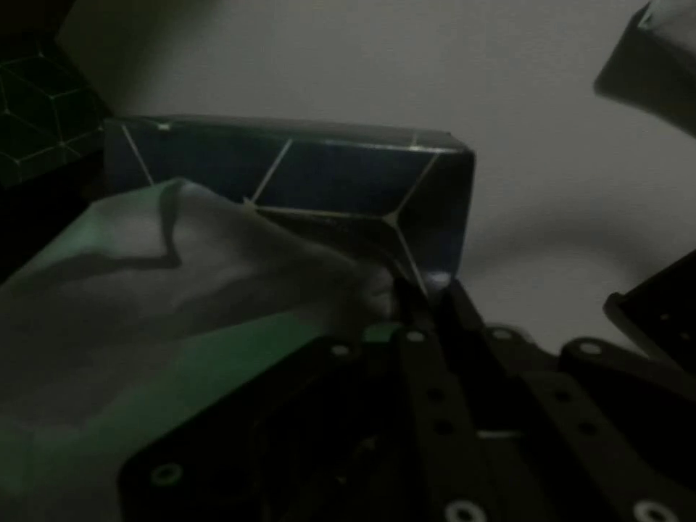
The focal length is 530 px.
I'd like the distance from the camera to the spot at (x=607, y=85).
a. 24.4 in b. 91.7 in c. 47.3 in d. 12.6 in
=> d.
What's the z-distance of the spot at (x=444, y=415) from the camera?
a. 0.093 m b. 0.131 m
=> a.
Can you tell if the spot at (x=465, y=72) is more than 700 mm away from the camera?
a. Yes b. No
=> b.
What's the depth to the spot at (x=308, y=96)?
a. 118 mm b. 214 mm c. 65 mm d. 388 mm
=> d.
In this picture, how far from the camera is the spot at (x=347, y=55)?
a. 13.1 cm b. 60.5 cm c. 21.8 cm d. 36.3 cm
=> d.
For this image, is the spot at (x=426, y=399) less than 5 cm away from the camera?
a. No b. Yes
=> a.
